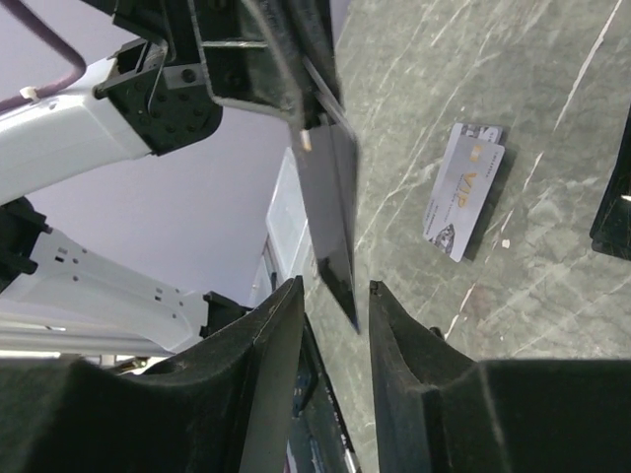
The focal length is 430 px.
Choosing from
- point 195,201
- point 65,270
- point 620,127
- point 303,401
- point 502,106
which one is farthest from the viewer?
point 195,201

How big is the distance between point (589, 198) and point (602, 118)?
4.4cm

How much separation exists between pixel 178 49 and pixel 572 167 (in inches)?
8.47

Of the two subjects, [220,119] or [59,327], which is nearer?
[220,119]

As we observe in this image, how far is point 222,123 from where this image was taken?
2.386ft

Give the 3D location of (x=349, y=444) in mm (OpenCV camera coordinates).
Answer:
(34, 206, 421)

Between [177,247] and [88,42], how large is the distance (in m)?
0.361

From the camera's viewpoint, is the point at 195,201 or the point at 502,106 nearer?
the point at 502,106

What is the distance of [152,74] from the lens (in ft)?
0.889

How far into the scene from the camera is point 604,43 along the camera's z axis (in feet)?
0.736

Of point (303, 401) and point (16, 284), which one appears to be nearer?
point (16, 284)

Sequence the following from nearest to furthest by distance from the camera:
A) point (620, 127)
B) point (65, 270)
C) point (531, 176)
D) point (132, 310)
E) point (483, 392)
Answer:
point (483, 392), point (620, 127), point (531, 176), point (65, 270), point (132, 310)

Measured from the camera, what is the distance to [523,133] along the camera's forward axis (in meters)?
0.272

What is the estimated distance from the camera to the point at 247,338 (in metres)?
0.092

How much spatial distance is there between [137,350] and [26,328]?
19.2cm

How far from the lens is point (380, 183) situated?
1.497 feet

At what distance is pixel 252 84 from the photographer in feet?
0.579

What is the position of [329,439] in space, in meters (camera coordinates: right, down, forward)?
(0.016, 0.217, 0.458)

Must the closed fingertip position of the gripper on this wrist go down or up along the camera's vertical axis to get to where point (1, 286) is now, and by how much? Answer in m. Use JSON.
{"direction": "down", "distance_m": 0.025}

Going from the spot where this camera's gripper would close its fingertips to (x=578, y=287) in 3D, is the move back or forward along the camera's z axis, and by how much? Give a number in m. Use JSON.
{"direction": "forward", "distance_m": 0.068}

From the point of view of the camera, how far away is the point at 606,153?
0.213m

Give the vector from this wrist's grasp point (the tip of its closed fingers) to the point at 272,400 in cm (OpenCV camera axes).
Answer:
(-1.6, 1.8, -5.5)

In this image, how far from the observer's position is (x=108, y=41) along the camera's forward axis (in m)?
0.634

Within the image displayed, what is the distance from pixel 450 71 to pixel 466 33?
3.2cm

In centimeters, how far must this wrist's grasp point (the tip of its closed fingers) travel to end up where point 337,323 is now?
35.6

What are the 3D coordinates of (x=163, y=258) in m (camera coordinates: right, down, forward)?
(-0.284, 0.042, 0.828)

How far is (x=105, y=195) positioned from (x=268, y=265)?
299 millimetres
